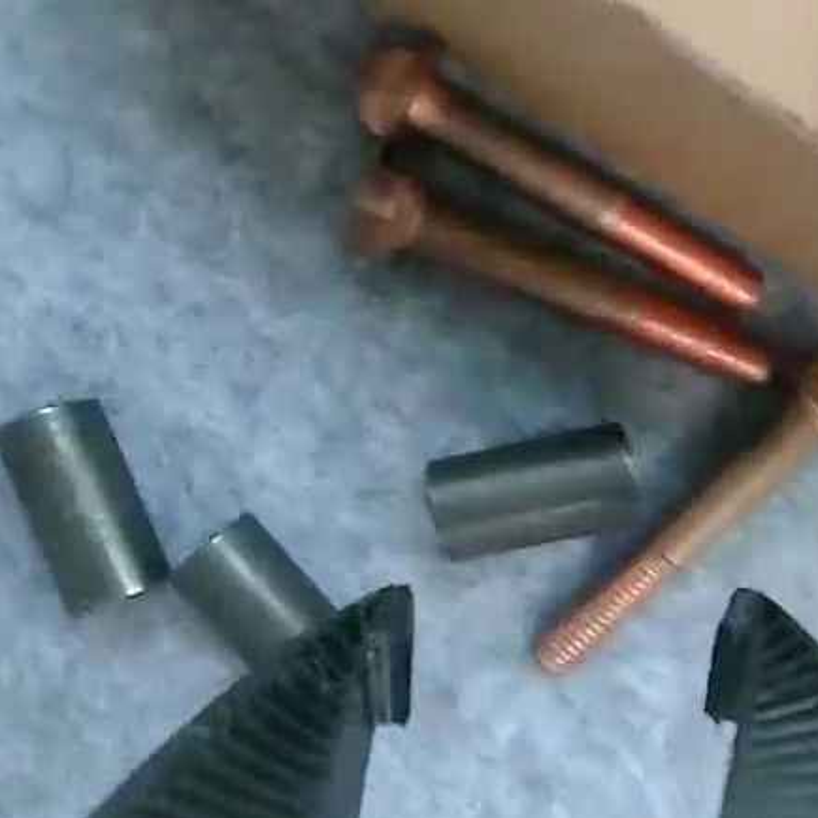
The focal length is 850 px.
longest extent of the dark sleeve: 0.033 meters.
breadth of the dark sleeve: 0.017 meters.
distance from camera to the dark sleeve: 0.132 meters.
